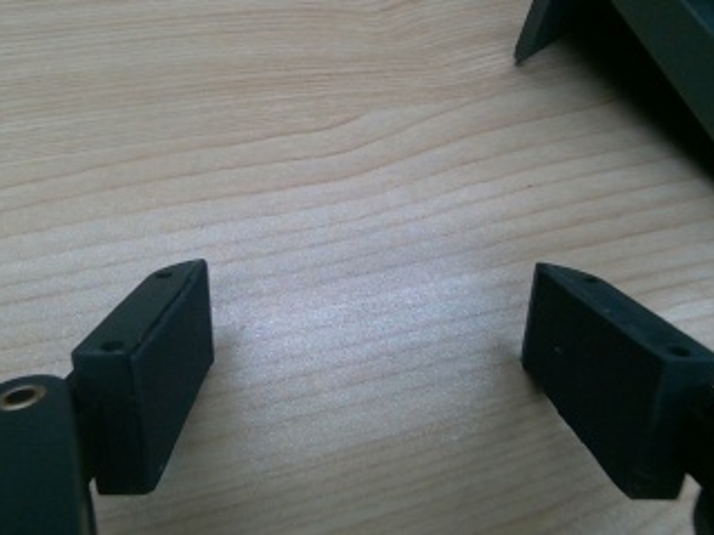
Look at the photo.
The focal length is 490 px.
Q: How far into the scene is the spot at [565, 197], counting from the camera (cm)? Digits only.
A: 13.1
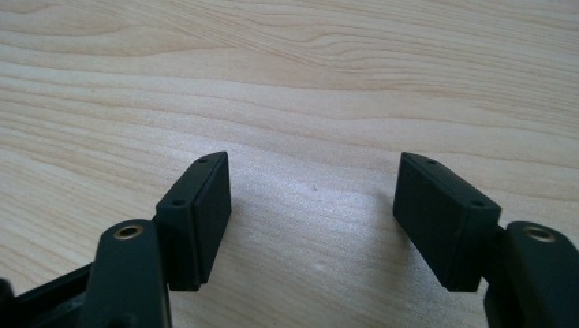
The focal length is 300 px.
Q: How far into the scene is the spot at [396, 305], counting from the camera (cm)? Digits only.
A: 9.4
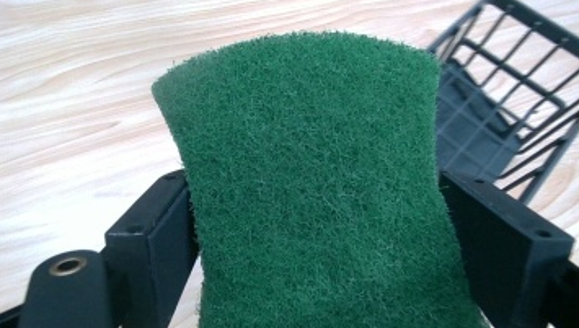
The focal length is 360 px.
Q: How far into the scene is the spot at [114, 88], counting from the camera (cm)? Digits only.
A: 29.5
